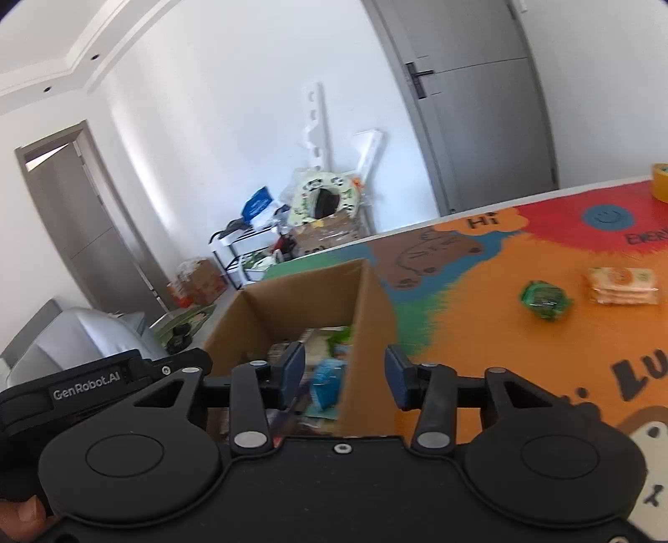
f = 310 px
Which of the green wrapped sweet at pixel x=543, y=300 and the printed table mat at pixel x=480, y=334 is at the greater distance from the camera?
printed table mat
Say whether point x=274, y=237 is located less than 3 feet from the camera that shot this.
No.
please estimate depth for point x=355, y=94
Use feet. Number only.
5.3
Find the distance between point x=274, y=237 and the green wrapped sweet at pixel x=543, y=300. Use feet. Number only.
6.3
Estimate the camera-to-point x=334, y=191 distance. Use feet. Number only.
5.5
